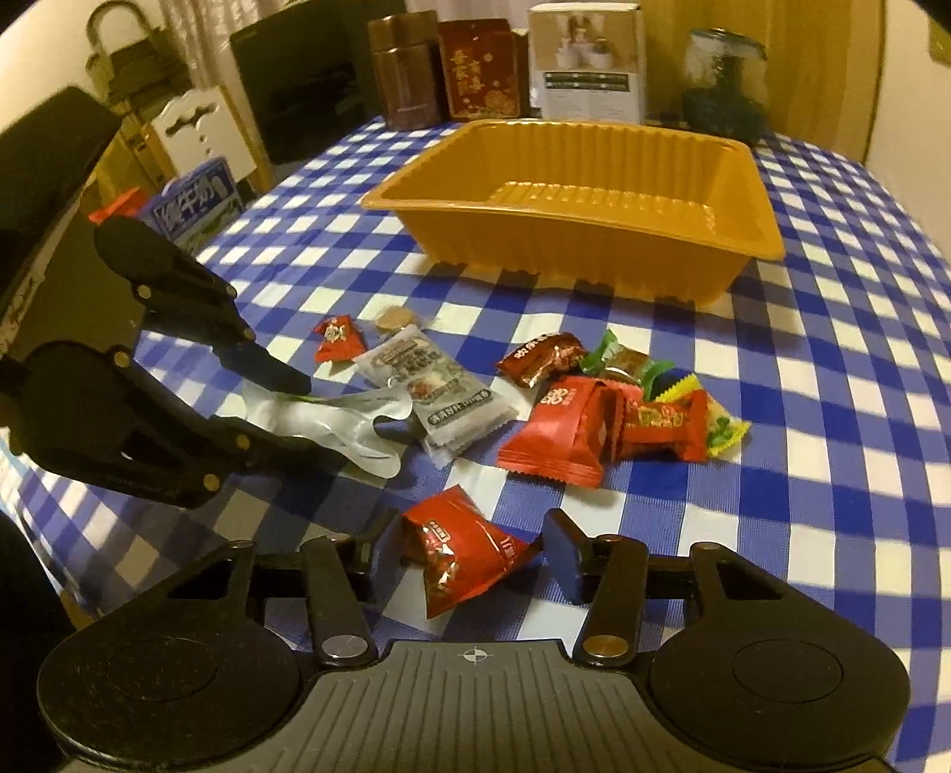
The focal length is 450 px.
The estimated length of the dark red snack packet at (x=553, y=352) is 0.04 m.
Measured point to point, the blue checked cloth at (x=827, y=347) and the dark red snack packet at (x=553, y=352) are 0.19 m apart.
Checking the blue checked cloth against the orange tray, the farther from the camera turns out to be the orange tray.
